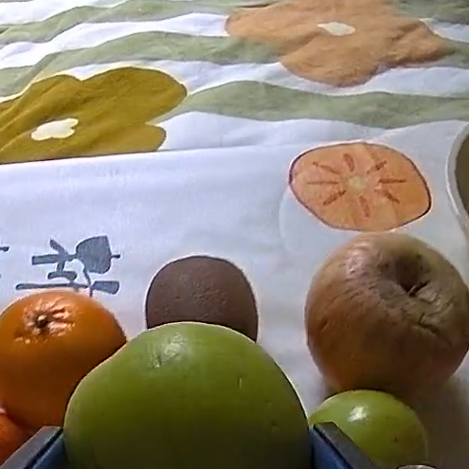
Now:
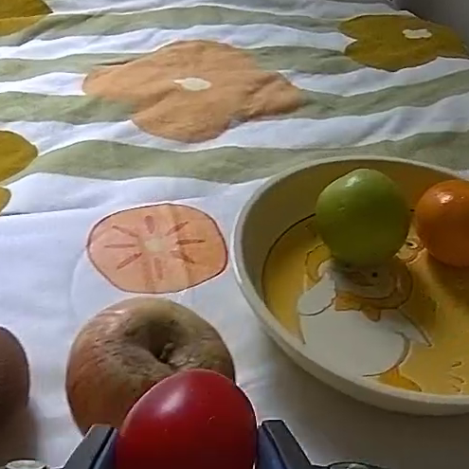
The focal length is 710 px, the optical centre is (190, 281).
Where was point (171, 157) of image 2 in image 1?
[323, 100]
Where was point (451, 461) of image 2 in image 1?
out of view
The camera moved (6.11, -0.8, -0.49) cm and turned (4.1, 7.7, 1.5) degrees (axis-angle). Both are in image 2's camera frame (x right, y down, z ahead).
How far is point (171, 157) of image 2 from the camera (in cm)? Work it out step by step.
Match in image 1: (323, 100)
Lens distortion: too large to triangulate
Depth by eye ≈ 80.5 cm
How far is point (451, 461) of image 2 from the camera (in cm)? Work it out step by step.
Match in image 1: out of view, so can't triangulate
Depth by eye ≈ 30.6 cm
